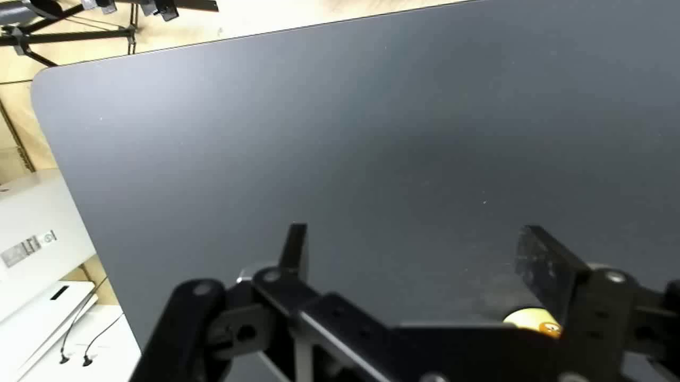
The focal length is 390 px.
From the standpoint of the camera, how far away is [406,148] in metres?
0.444

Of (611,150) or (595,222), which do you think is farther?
(595,222)

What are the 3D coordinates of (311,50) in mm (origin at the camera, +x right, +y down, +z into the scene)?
(-34, -152, 417)

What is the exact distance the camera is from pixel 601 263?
0.460m

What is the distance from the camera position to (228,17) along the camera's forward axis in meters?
1.362

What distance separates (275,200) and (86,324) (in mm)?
1822

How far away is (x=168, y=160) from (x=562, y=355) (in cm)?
51.8

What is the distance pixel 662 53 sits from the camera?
1.178 feet

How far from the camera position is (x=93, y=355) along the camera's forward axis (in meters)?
1.660

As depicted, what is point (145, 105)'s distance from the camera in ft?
1.579

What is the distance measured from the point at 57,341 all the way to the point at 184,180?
1.748 meters

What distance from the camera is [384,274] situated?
52.5 centimetres

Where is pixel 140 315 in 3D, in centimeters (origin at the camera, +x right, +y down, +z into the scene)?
(-33.8, 20.5, 65.0)

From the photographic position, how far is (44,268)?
1.542 metres

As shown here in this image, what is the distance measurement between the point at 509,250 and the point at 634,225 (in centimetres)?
13.2

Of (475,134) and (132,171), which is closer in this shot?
(475,134)

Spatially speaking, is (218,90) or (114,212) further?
(114,212)
